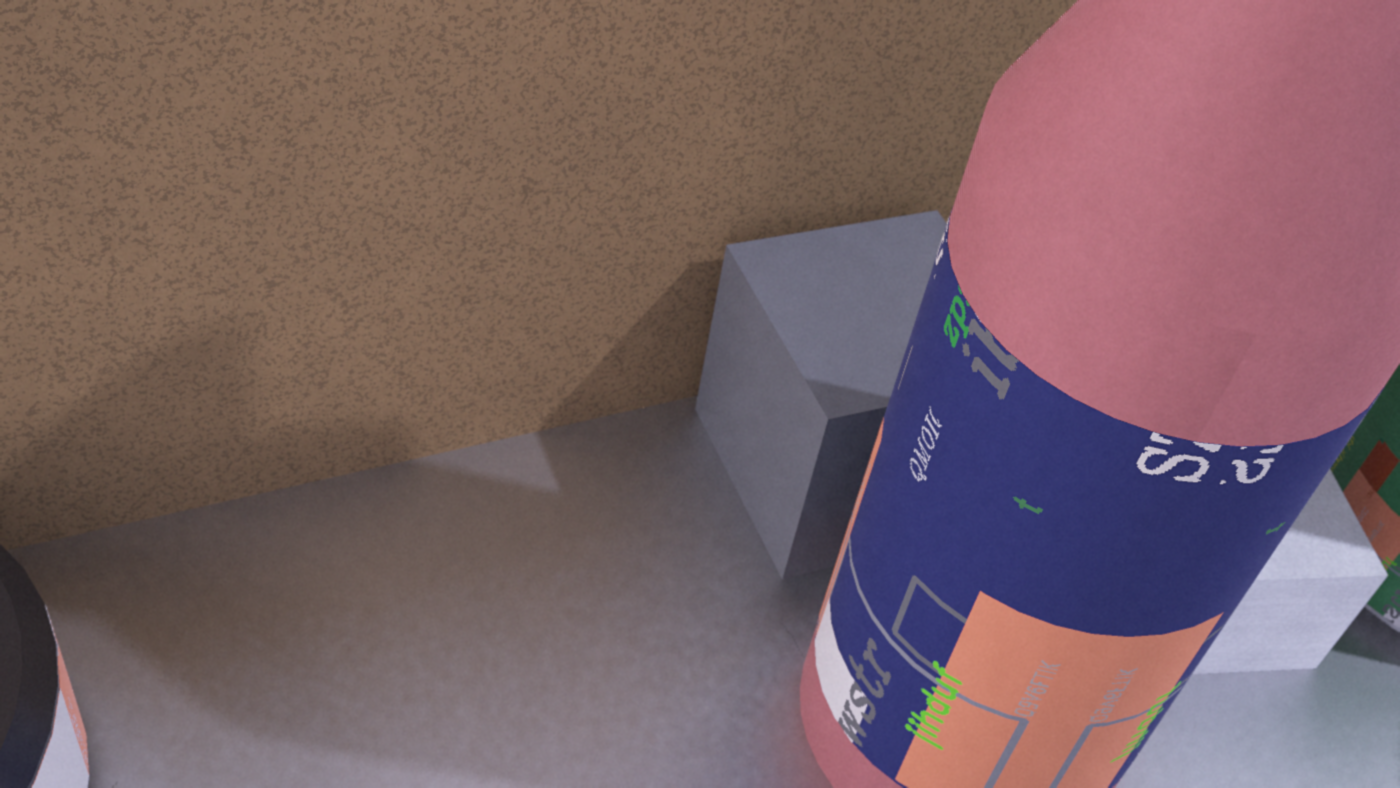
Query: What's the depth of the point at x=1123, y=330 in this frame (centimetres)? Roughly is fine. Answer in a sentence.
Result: Looking through the camera, the point at x=1123, y=330 is about 16 centimeters away.
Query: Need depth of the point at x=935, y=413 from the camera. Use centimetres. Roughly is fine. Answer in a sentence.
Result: The image puts the point at x=935, y=413 at a depth of 19 centimeters.
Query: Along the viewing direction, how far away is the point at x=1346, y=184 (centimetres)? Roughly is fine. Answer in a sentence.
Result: The distance between the camera and the point at x=1346, y=184 comes out to 15 centimeters.
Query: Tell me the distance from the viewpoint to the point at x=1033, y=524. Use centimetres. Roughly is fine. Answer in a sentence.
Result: The point at x=1033, y=524 appears at a camera distance of 19 centimeters.
